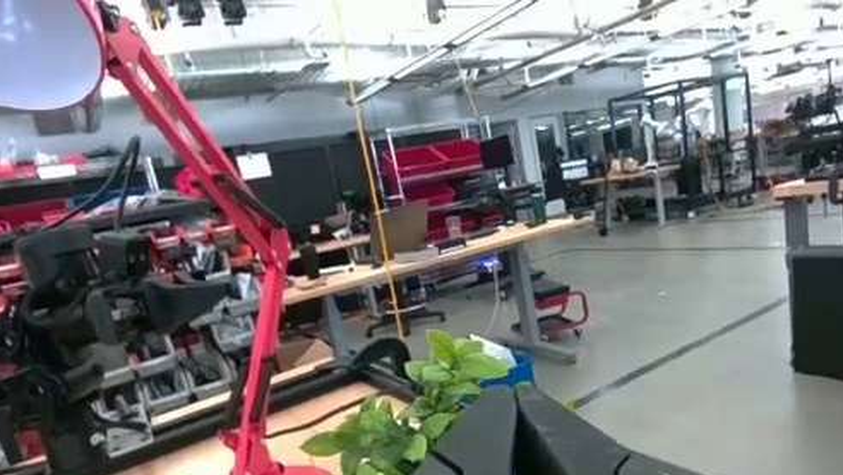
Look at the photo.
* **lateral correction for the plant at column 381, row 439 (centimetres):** left by 5.1
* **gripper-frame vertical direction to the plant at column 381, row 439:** down
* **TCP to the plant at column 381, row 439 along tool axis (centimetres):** 15.8
